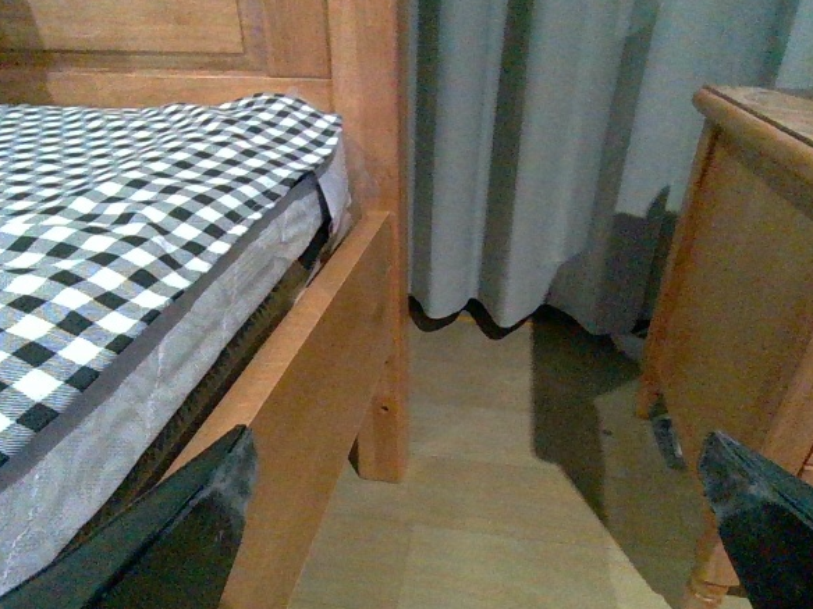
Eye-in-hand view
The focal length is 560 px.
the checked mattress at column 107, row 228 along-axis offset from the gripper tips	16.8 cm
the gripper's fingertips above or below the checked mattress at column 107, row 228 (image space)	Below
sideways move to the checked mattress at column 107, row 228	Left 15.6 cm
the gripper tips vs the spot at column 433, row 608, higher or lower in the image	Higher
